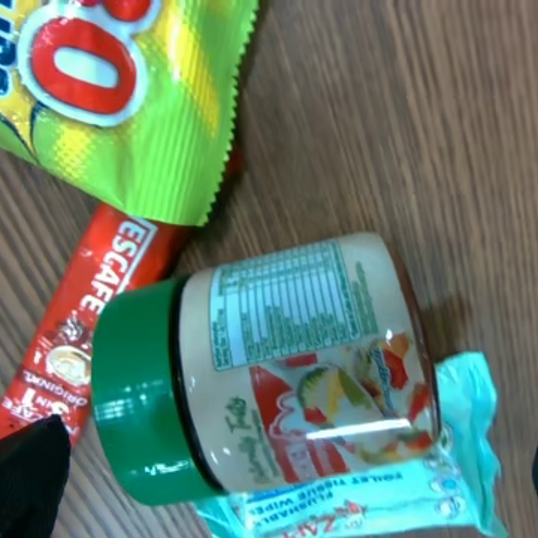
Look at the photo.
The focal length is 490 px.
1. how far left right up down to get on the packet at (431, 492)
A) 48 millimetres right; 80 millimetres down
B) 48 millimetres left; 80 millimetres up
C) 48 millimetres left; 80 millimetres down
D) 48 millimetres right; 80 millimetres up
A
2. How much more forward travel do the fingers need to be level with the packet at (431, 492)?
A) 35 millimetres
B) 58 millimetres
B
